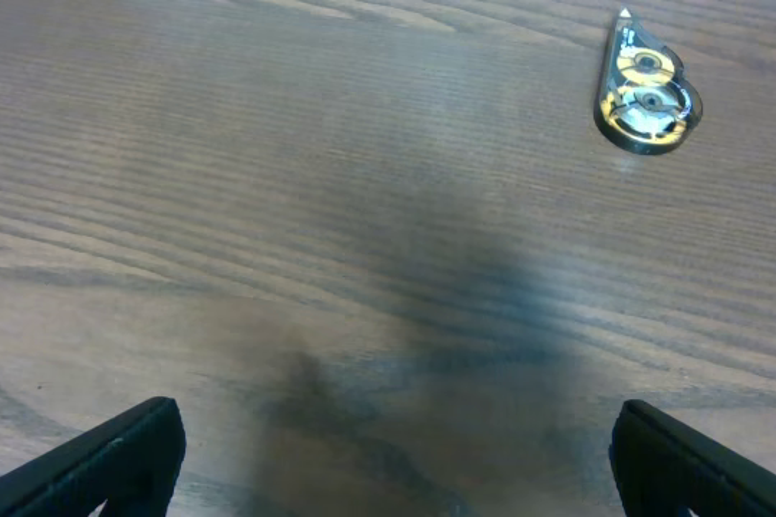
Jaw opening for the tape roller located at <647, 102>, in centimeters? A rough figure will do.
6 cm

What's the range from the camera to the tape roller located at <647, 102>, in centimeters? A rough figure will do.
22 cm

